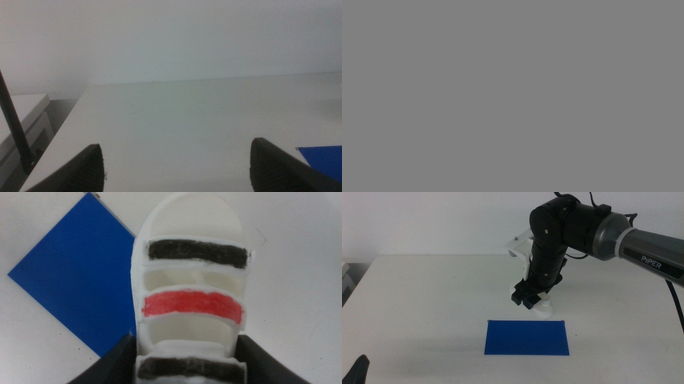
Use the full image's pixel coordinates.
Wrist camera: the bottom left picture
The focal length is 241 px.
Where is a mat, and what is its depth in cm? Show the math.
Location: (80, 282)
Edge pixels: (48, 233), (133, 316)
Size in the image = sqrt((133 - 48)**2 + (316 - 233)**2) = 119 px
Real size ~ 10.4 cm
Distance from the camera = focal length * real size / size in the image = 241 * 10.4 / 119 = 21.1 cm
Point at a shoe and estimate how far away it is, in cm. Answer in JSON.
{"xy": [192, 272], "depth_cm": 8.9}
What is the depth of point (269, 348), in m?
0.23
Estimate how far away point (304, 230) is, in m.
0.23
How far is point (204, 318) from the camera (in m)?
0.09
